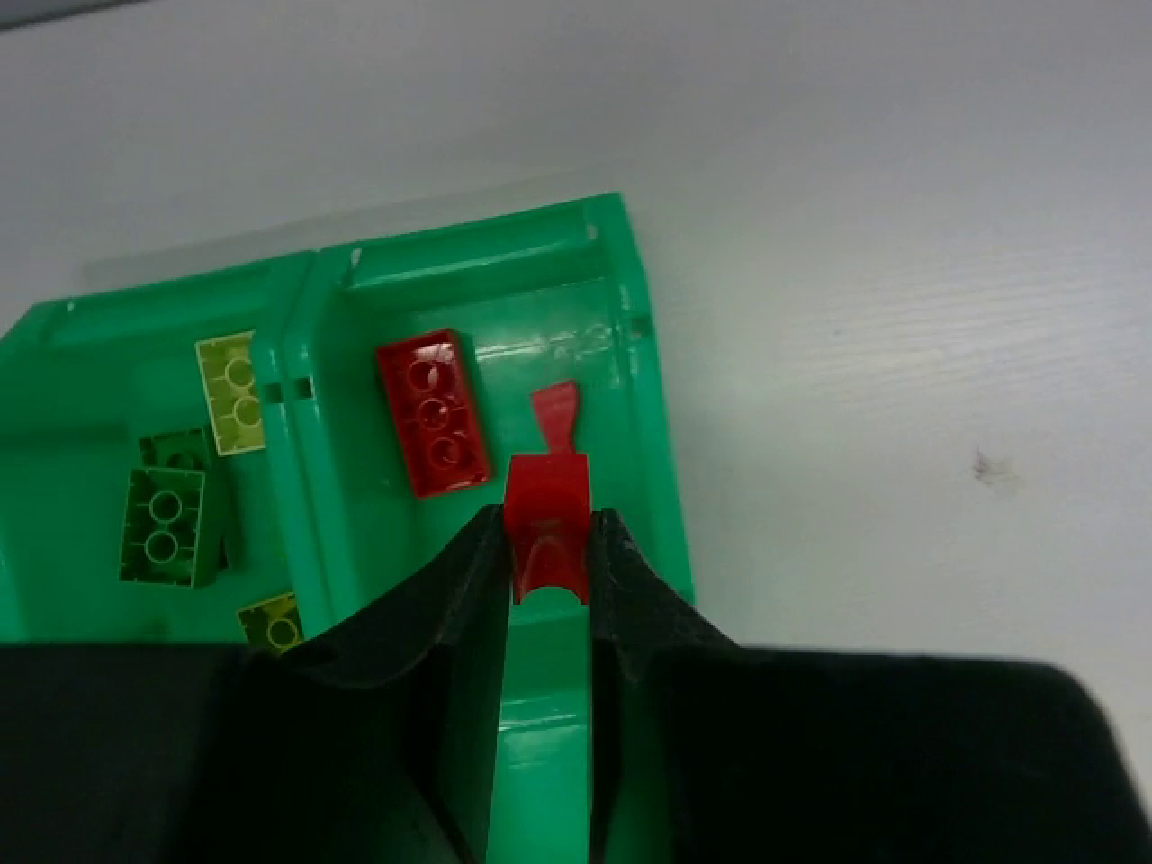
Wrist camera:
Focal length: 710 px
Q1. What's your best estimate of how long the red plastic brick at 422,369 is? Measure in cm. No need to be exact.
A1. 6

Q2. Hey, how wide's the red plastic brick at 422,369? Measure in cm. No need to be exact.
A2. 3

